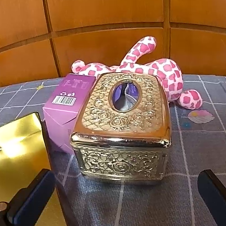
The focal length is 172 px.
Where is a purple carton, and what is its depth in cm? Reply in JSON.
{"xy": [66, 104], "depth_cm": 24.6}
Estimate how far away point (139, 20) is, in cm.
45.1
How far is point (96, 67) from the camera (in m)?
0.348
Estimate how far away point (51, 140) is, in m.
0.275
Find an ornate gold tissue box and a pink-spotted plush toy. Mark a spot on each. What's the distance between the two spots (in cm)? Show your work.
Ornate gold tissue box: at (124, 125), depth ≈ 19.3 cm
Pink-spotted plush toy: at (155, 72), depth ≈ 30.4 cm
Difference across the image ≈ 10.8 cm
Depth difference = 30.4 - 19.3 = 11.1 cm
Distance = sqrt(difference across the image^2 + depth difference^2) = sqrt(10.8^2 + 11.1^2) = 15.5 cm
